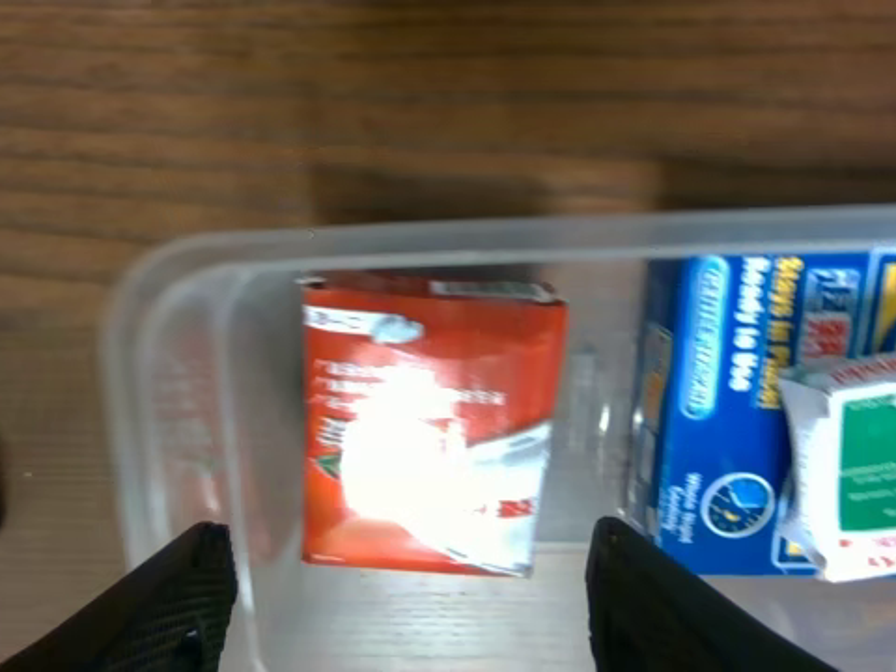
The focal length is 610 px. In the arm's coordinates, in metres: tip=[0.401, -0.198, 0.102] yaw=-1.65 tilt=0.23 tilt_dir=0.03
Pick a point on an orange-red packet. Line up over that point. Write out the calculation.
Orange-red packet: at (434, 351)
Spot straight below the gripper: (397, 404)
Error right in the picture ≈ 0.010 m
Error up in the picture ≈ 0.015 m
Picture right, in the arm's axes = (cos(yaw), sin(yaw)) = (cos(-1.65), sin(-1.65)) = (-0.079, -0.997)
Picture up, in the arm's axes = (-sin(yaw), cos(yaw)) = (0.997, -0.079)
Move = error right × picture right + error up × picture up = 0.010 × (-0.079, -0.997) + 0.015 × (0.997, -0.079) = (0.014, -0.011) m
Goal = tip + move = (0.401, -0.198) + (0.014, -0.011) = (0.415, -0.209) m
Length of the move = √(0.014² + (-0.011)²) = 0.018 m
Lined up before moving (within 0.02 m)? 0.018 < 0.02, so yes
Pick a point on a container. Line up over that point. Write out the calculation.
Container: at (200, 333)
Spot straight below the gripper: (397, 404)
Error right in the picture ≈ -0.067 m
Error up in the picture ≈ 0.009 m
Picture right, in the arm's axes = (cos(yaw), sin(yaw)) = (cos(-1.65), sin(-1.65)) = (-0.079, -0.997)
Picture up, in the arm's axes = (-sin(yaw), cos(yaw)) = (0.997, -0.079)
Move = error right × picture right + error up × picture up = -0.067 × (-0.079, -0.997) + 0.009 × (0.997, -0.079) = (0.014, 0.066) m
Goal = tip + move = (0.401, -0.198) + (0.014, 0.066) = (0.415, -0.132) m
Length of the move = √(0.014² + 0.066²) = 0.067 m
Lined up before moving (within 0.02 m)? 0.067 ≥ 0.02, so no
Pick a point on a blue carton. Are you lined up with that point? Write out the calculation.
Blue carton: at (753, 314)
Spot straight below the gripper: (397, 404)
Error right in the picture ≈ 0.094 m
Error up in the picture ≈ 0.025 m
Picture right, in the arm's axes = (cos(yaw), sin(yaw)) = (cos(-1.65), sin(-1.65)) = (-0.079, -0.997)
Picture up, in the arm's axes = (-sin(yaw), cos(yaw)) = (0.997, -0.079)
Move = error right × picture right + error up × picture up = 0.094 × (-0.079, -0.997) + 0.025 × (0.997, -0.079) = (0.017, -0.096) m
Goal = tip + move = (0.401, -0.198) + (0.017, -0.096) = (0.418, -0.294) m
Length of the move = √(0.017² + (-0.096)²) = 0.097 m
Lined up (within 0.02 m)? 0.097 ≥ 0.02, so no
